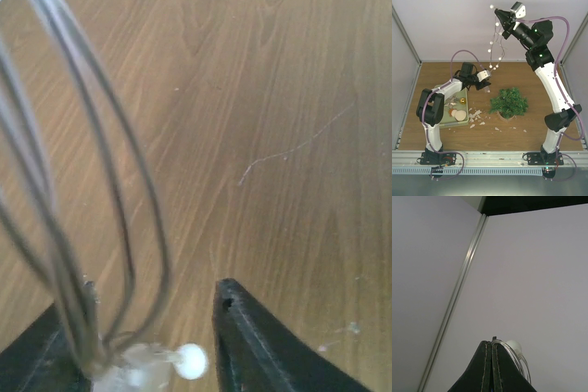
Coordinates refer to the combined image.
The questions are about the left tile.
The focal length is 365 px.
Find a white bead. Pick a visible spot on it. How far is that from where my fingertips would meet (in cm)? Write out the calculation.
Where the fingertips would meet: pixel (155, 303), depth ≈ 9.5 cm
White bead: pixel (190, 361), depth ≈ 20.1 cm
Forward = object depth − fingertip depth = 20.1 − 9.5 = 10.6 cm
Right of the fingertips ≈ 2.0 cm
Down from the fingertips ≈ 7.0 cm
Straight-line distance = √(forward² + right² + down²) = √(10.6² + 2.0² + 7.0²) = 12.9 cm
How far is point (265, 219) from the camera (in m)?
0.239
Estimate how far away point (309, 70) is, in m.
0.302
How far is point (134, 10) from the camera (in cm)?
37.3
